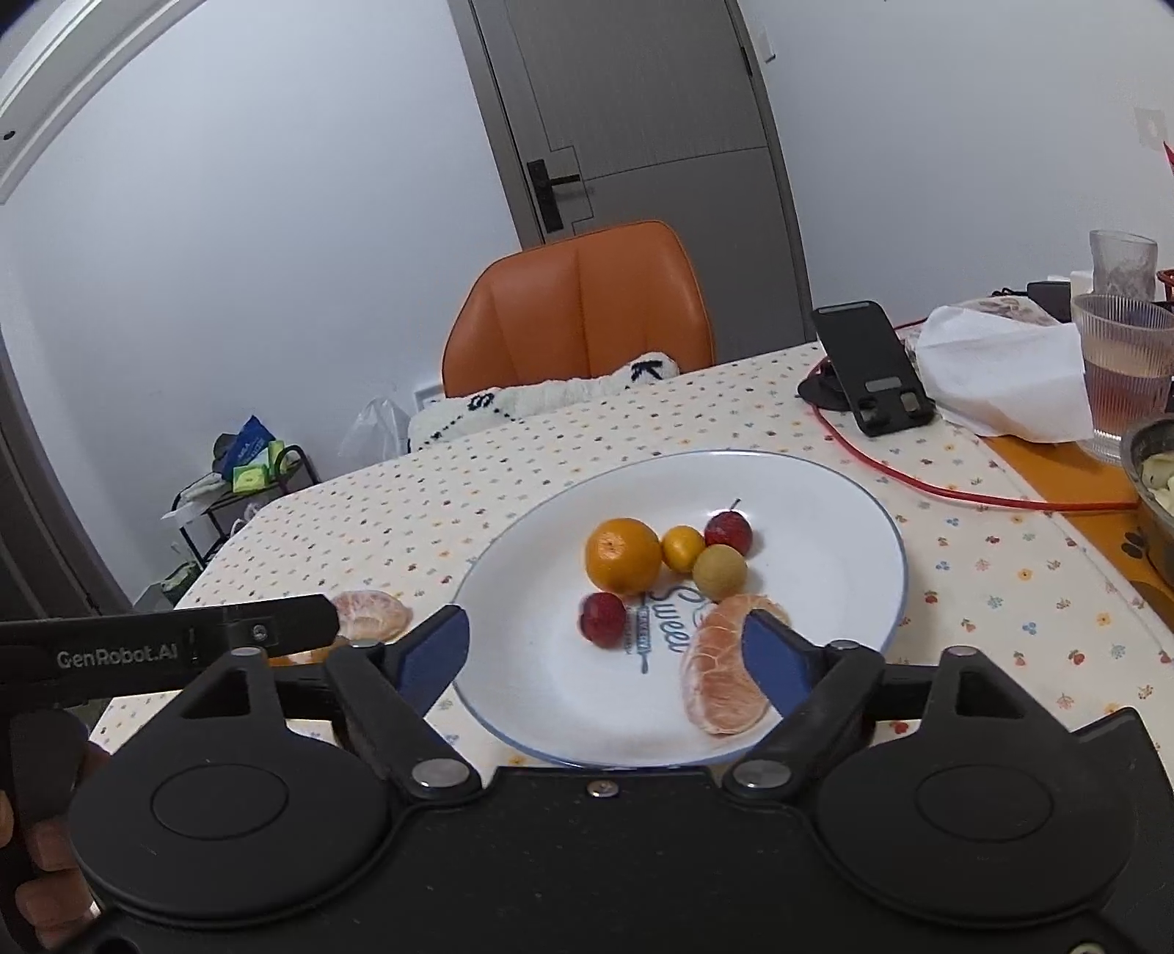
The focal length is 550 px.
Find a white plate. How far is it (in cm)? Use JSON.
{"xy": [569, 700], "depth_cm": 22.5}
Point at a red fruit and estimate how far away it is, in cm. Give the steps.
Position in the image: (601, 614)
Endpoints: (599, 645), (606, 593)
Apparent size = sqrt((606 - 599)**2 + (645 - 593)**2) = 52 px
Physical size ~ 2.4 cm
Distance = focal length * physical size / apparent size = 550 * 2.4 / 52 = 25.4 cm
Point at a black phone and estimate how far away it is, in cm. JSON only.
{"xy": [866, 352], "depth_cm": 37.4}
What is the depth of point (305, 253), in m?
1.515
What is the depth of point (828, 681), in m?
0.079
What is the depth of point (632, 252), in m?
0.776
